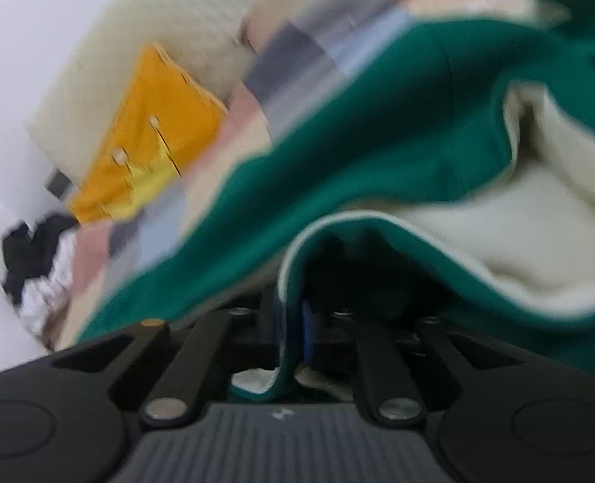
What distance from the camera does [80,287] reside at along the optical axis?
98.5cm

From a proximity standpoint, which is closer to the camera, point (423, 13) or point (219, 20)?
point (423, 13)

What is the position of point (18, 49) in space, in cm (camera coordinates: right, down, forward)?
(-99.6, -65.7, 102.1)

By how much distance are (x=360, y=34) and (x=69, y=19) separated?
0.986 m

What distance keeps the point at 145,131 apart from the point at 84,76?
0.340 meters

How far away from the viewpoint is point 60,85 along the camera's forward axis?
1.052m

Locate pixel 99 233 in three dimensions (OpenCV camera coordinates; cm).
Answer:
(-55.3, -1.3, 101.1)

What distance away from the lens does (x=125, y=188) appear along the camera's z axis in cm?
104.9

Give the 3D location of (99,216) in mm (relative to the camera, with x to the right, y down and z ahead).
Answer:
(-610, -68, 1112)

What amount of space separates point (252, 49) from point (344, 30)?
405 millimetres

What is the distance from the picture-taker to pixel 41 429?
47mm

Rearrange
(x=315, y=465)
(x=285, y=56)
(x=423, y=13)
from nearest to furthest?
(x=315, y=465) → (x=423, y=13) → (x=285, y=56)

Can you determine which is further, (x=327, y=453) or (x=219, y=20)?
(x=219, y=20)

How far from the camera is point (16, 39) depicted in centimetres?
99.8

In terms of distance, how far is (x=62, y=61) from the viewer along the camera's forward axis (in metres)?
1.071

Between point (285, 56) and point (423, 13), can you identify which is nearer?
point (423, 13)

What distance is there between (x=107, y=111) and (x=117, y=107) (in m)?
0.041

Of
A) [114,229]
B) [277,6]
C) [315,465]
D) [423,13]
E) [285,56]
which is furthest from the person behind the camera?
[114,229]

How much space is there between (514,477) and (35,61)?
1.536 meters

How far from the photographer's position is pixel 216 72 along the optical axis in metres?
1.049

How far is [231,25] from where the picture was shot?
975 millimetres

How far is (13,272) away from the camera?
1210 mm

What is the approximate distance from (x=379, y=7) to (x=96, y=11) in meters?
0.916
